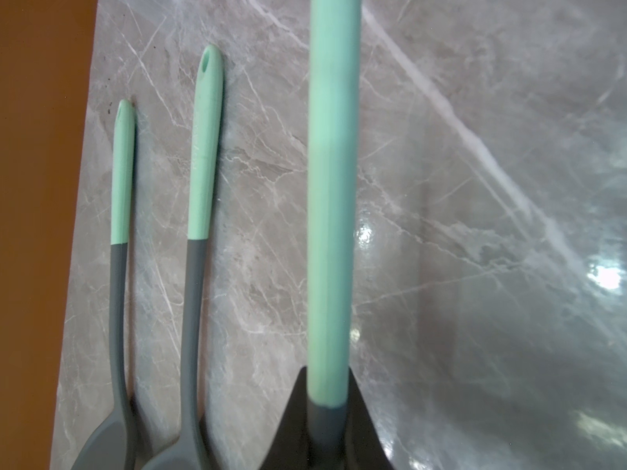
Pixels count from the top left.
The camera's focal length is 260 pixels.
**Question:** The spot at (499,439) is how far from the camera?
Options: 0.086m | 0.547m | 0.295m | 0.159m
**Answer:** 0.086m

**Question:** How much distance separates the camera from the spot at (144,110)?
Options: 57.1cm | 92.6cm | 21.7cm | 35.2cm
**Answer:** 21.7cm

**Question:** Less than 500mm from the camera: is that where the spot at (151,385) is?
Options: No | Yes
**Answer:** Yes

